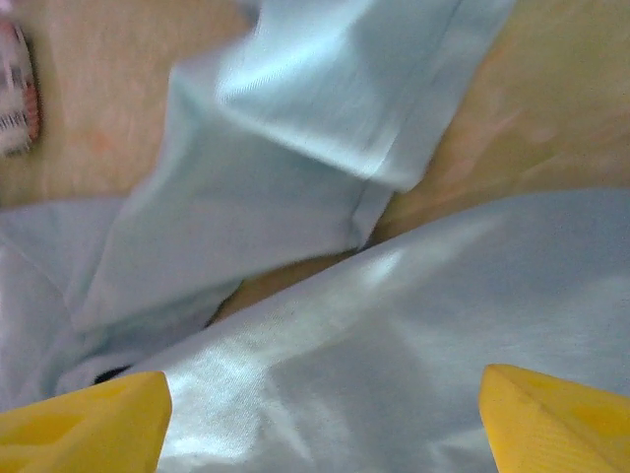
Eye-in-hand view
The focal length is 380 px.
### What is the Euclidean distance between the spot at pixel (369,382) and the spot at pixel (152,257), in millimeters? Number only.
195

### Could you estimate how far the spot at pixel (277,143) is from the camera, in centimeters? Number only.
26.8

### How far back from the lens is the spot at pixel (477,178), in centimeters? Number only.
21.7

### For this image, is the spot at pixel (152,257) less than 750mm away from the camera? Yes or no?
Yes.

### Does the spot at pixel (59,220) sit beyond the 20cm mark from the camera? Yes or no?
Yes.

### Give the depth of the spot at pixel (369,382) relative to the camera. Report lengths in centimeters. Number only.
23.8

